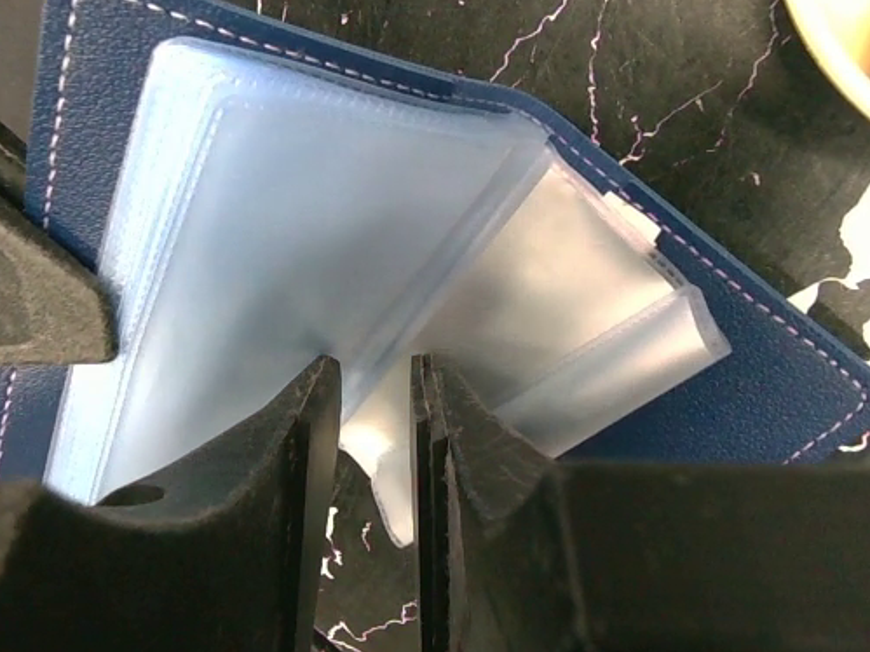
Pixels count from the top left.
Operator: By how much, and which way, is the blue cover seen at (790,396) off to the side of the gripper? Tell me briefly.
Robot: Estimate: 0.077 m to the right.
